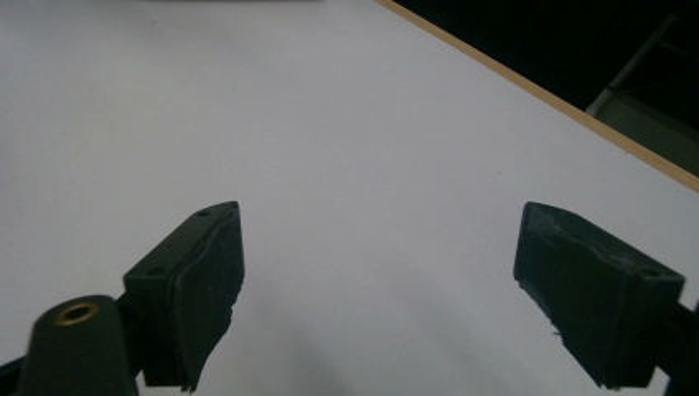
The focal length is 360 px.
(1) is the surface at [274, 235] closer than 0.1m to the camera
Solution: No
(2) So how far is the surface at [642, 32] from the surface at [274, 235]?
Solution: 1.628m
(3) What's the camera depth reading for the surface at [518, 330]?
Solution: 0.169m
